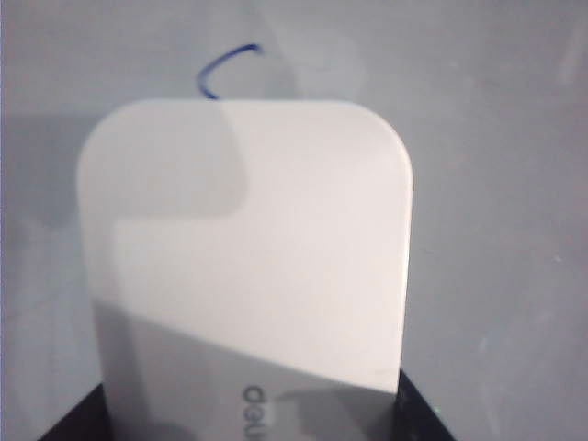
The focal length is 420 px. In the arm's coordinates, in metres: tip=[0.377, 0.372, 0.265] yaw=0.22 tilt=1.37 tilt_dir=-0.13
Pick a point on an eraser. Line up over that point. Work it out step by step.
Eraser: pixel (249, 258)
Where the gripper would land: (260, 381)
Error right in the picture ≈ 0.016 m, ignoring height (the point only appears left of the landing spot because of the viewpoint)
Error up in the picture ≈ 0.025 m
Picture right, in the arm's axes = (cos(yaw), sin(yaw)) = (cos(0.22), sin(0.22)) = (0.976, 0.218)
Picture up, in the arm's axes = (-sin(yaw), cos(yaw)) = (-0.218, 0.976)
Move = error right * picture right + error up * picture up = 0.016 * (0.976, 0.218) + 0.025 * (-0.218, 0.976) = (0.010, 0.028) m
Target = tip + move = (0.377, 0.372) + (0.010, 0.028) = (0.387, 0.400) m
Distance to move = sqrt(0.010^2 + 0.028^2) = 0.030 m
Already lined up (within 0.02 m)? 0.030 >= 0.02, so no
